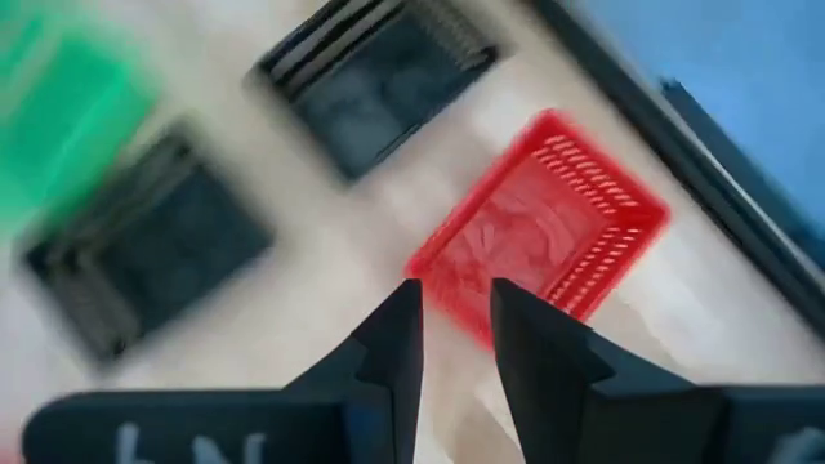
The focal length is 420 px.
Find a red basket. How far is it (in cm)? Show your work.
Location: (557, 221)
Edges: (464, 328), (609, 160)
Size in pixels = sqrt((609 - 464)^2 + (328 - 160)^2) = 222 px
Physical size: about 15.8 cm
Distance from the camera = focal length * physical size / size in pixels = 420 * 15.8 / 222 = 29.9 cm
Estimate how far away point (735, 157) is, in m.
0.337
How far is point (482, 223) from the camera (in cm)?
33.1
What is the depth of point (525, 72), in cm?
34.8
